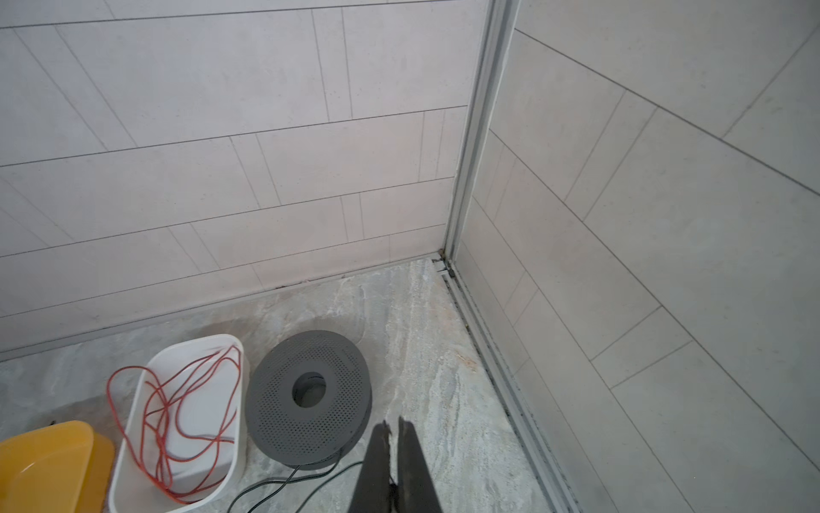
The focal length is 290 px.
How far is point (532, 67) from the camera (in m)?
0.389
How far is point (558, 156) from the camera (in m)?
0.381
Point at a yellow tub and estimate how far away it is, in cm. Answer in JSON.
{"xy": [55, 460], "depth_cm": 45.5}
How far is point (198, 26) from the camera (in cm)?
33.9
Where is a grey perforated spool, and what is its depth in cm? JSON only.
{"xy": [303, 435], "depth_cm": 43.0}
